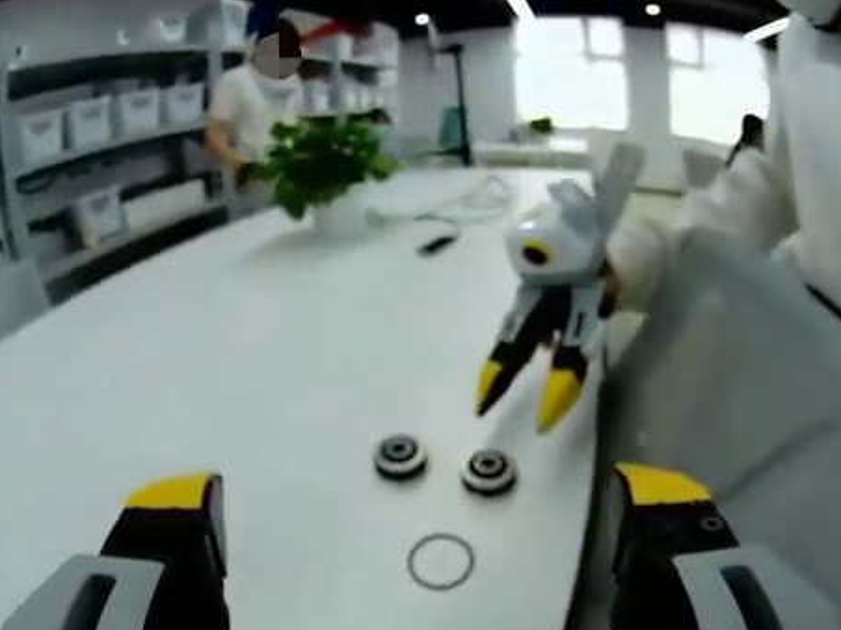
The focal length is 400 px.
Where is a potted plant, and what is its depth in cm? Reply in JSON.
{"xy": [317, 162], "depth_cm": 84.4}
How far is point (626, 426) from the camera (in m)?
0.30
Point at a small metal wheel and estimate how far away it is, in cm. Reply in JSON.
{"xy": [400, 458], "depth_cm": 28.9}
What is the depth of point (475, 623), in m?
0.17
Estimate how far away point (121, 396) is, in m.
0.40
